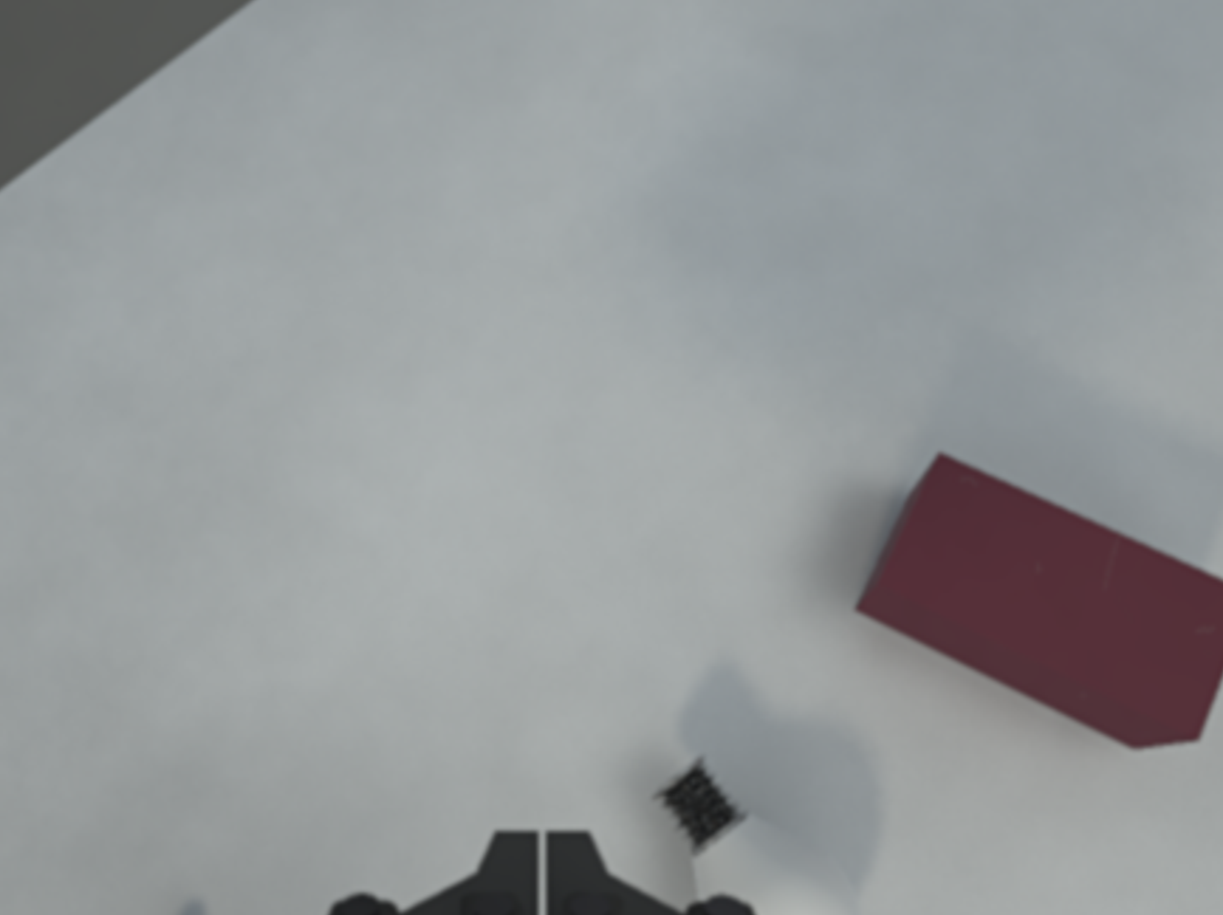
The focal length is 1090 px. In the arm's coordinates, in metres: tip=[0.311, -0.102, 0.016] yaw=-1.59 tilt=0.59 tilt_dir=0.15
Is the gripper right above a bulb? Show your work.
Bulb: at (766, 876)
Where the gripper would land: (593, 846)
Error right in the picture ≈ 0.033 m
Error up in the picture ≈ -0.004 m
Picture right, in the arm's axes = (cos(yaw), sin(yaw)) = (cos(-1.59), sin(-1.59)) = (-0.019, -1.000)
Picture up, in the arm's axes = (-sin(yaw), cos(yaw)) = (1.000, -0.019)
Move = error right × picture right + error up × picture up = 0.033 × (-0.019, -1.000) + (-0.004) × (1.000, -0.019) = (-0.005, -0.033) m
New position = tip + move = (0.311, -0.102) + (-0.005, -0.033) = (0.306, -0.135) m
Distance to move = √((-0.005)² + (-0.033)²) = 0.033 m
Lined up (within 0.02 m)? 0.033 ≥ 0.02, so no
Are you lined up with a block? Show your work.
Block: at (1057, 605)
Where the gripper would land: (593, 846)
Error right in the picture ≈ 0.089 m
Error up in the picture ≈ 0.043 m
Picture right, in the arm's axes = (cos(yaw), sin(yaw)) = (cos(-1.59), sin(-1.59)) = (-0.019, -1.000)
Picture up, in the arm's axes = (-sin(yaw), cos(yaw)) = (1.000, -0.019)
Move = error right × picture right + error up × picture up = 0.089 × (-0.019, -1.000) + 0.043 × (1.000, -0.019) = (0.041, -0.090) m
New position = tip + move = (0.311, -0.102) + (0.041, -0.090) = (0.352, -0.192) m
Distance to move = √(0.041² + (-0.090)²) = 0.099 m
Lined up (within 0.02 m)? 0.099 ≥ 0.02, so no
